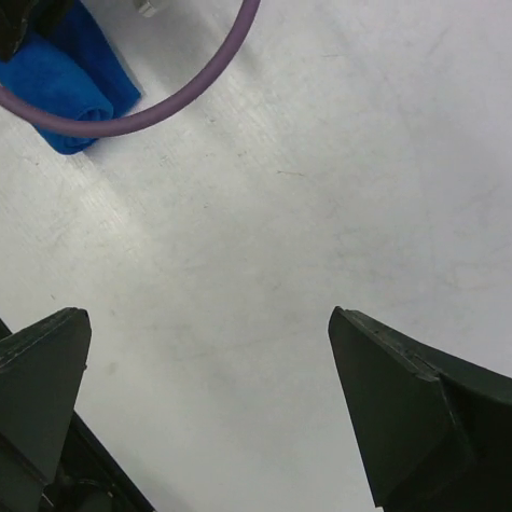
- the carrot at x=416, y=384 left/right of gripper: no carrot in view
- the blue towel at x=61, y=75 distance from fingertips (mm): 260
